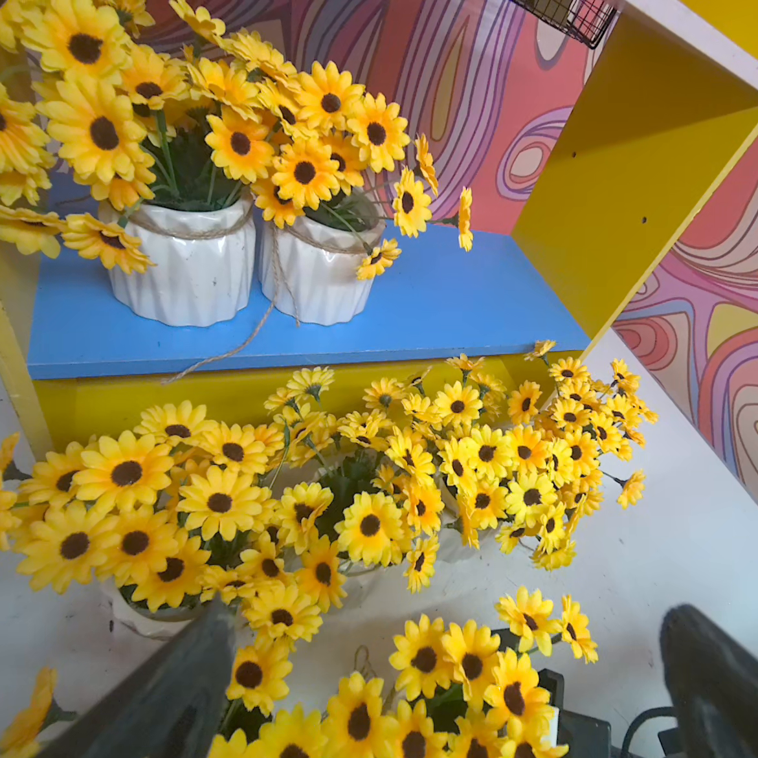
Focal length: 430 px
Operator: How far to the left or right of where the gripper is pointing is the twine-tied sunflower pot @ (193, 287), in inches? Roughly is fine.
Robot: It's 6 inches to the left.
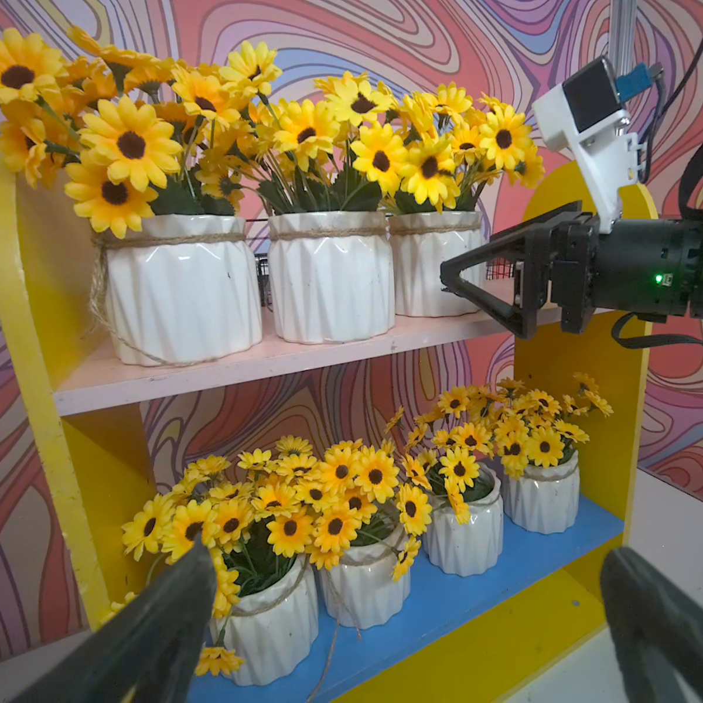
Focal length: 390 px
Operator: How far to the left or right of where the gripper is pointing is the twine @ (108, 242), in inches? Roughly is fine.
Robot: It's 7 inches to the left.
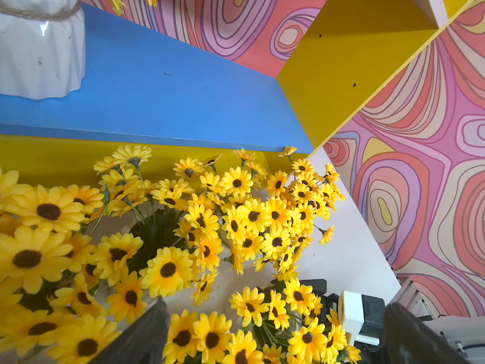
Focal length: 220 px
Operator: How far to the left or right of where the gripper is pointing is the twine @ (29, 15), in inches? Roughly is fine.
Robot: It's 7 inches to the left.
